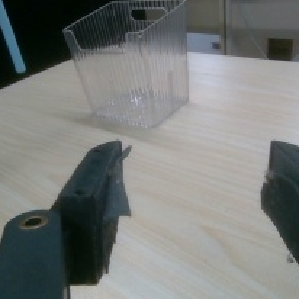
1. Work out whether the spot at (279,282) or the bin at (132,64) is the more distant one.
The bin at (132,64), I'd say.
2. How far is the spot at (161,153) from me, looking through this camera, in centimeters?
The camera is 30.8 cm from the spot at (161,153).
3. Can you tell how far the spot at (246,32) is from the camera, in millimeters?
About 1690 mm from the camera.
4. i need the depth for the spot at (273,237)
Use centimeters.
It's about 20.6 cm away.
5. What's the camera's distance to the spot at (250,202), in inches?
That's 9.2 in.
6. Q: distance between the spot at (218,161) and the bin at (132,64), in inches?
Looks like 5.0 in.
